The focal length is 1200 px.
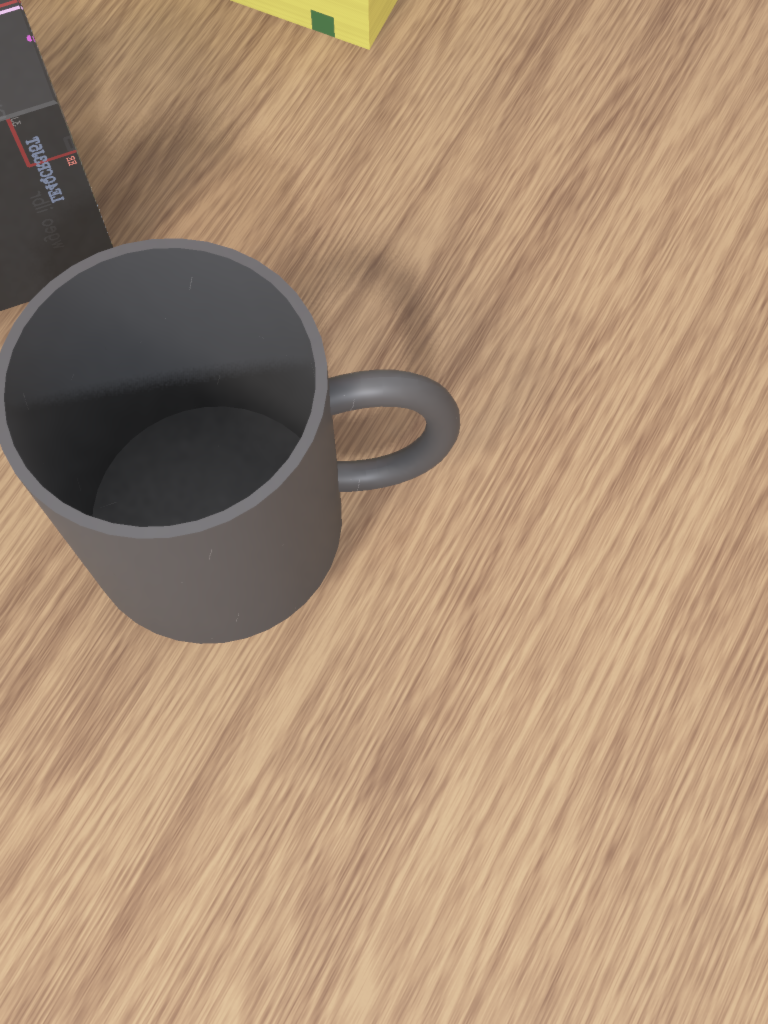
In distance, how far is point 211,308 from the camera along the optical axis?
344 mm

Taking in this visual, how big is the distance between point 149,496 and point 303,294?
93 mm

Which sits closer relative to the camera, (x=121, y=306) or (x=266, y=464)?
(x=121, y=306)

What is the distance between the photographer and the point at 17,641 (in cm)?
38.1

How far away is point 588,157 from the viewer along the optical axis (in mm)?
446

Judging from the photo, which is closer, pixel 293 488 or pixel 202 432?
pixel 293 488

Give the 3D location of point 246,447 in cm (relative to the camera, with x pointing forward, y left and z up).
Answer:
(40.0, 4.6, 2.2)

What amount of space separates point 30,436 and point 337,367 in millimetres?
125

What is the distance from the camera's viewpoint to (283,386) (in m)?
0.372

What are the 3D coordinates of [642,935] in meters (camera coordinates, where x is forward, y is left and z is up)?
(0.349, -0.075, -0.123)

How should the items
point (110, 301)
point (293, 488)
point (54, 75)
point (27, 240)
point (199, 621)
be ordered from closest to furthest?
point (293, 488) < point (110, 301) < point (199, 621) < point (27, 240) < point (54, 75)

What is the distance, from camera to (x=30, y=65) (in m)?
0.350

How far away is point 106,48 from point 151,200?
2.90 inches

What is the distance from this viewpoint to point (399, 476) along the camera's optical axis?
36.9 centimetres

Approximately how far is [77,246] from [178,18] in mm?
124

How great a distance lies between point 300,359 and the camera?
33.7 cm

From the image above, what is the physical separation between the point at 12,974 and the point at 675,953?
0.192m

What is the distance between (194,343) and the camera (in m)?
0.365

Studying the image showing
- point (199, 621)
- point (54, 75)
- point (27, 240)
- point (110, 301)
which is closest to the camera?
point (110, 301)

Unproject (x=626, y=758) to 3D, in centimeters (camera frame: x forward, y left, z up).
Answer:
(36.7, -7.4, -7.6)

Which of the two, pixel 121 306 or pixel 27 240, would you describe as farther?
pixel 27 240

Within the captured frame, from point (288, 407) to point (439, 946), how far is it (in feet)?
0.559

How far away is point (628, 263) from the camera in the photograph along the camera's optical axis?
43.0cm
